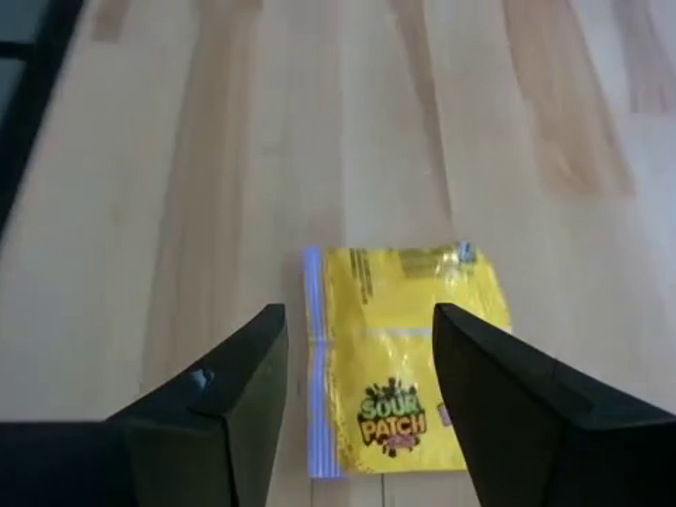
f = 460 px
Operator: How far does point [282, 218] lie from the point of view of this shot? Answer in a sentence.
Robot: Seen from the camera, point [282, 218] lies at a depth of 7.6 in.
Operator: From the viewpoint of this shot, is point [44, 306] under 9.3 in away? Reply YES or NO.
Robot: YES
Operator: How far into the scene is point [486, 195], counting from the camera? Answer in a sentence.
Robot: Measured from the camera, point [486, 195] is 8.0 in away.
